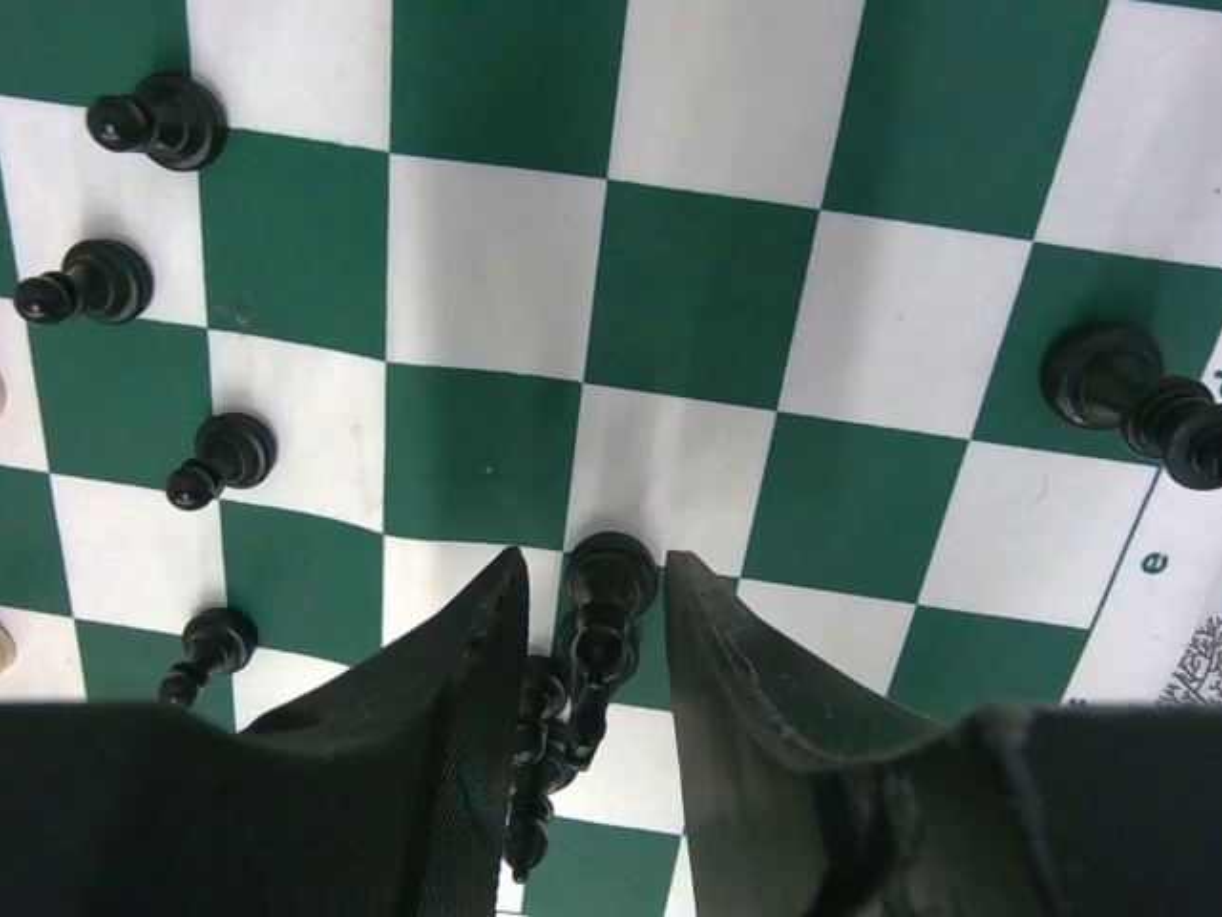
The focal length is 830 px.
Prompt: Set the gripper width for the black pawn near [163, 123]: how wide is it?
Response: roughly 2.1 cm

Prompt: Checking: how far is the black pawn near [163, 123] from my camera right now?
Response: roughly 13.4 cm

